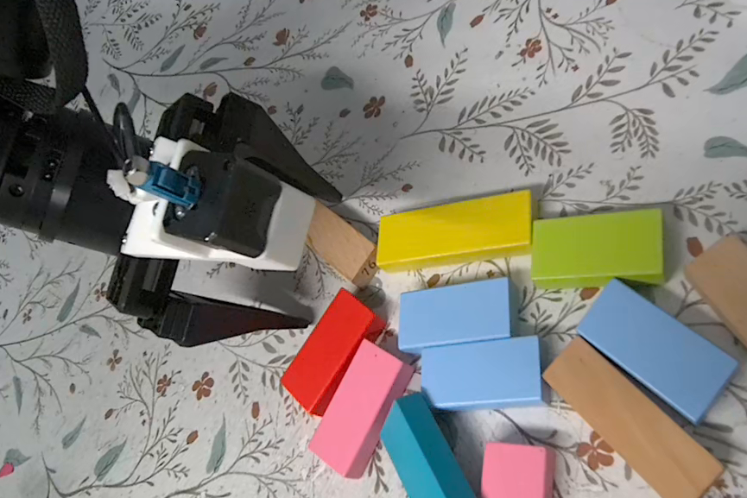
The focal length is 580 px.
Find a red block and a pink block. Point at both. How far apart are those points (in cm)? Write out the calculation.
Red block: at (350, 324), depth ~ 31.8 cm
Pink block: at (516, 482), depth ~ 25.0 cm
Difference in the image plane ~ 10.0 cm
Depth difference = 31.8 - 25.0 = 6.8 cm
Straight-line distance = sqrt(difference in the image plane**2 + depth difference**2) = sqrt(10.0**2 + 6.8**2) = 12.1 cm
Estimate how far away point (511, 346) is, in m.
0.27
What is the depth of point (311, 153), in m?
0.40
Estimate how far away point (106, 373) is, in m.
0.41
